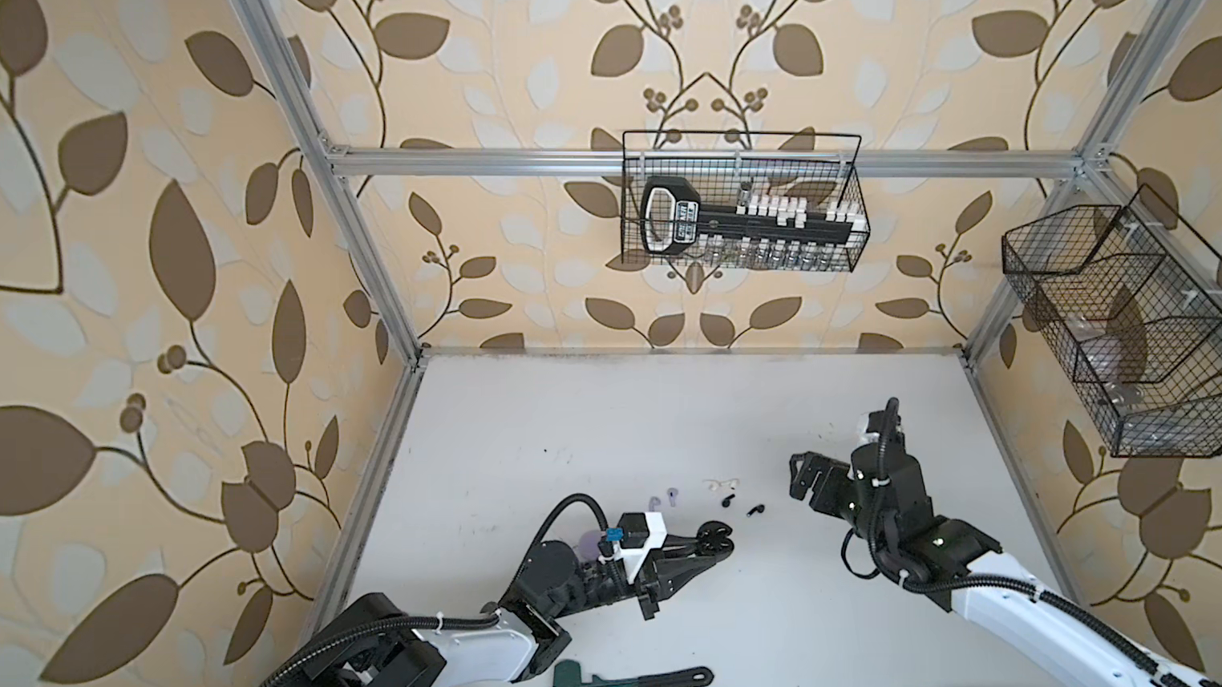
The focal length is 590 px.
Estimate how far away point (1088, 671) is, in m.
0.461
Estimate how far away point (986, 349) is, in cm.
121.7
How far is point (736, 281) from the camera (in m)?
1.135
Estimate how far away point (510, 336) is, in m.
1.242
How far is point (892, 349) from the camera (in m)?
1.259
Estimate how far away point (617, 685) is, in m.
0.803
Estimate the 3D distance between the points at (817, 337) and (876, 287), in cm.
15.7
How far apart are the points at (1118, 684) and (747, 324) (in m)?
0.880
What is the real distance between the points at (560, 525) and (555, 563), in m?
0.101
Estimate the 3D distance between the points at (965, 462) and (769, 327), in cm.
44.6
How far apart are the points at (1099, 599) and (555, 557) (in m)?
0.850
